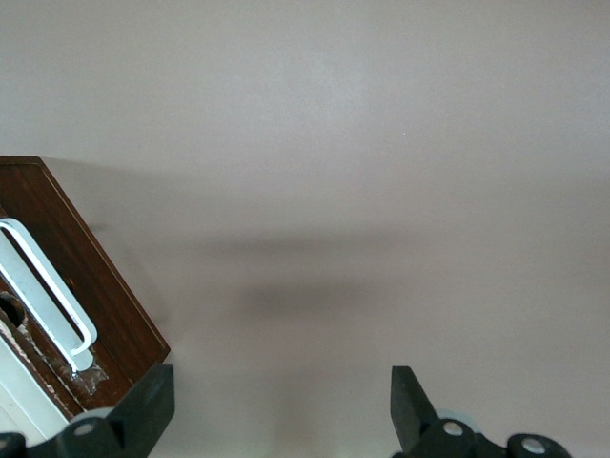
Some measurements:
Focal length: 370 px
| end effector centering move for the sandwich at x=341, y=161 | no sandwich in view |
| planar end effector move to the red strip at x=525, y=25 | not in this picture |
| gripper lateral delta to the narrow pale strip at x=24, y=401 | 28 cm to the left |
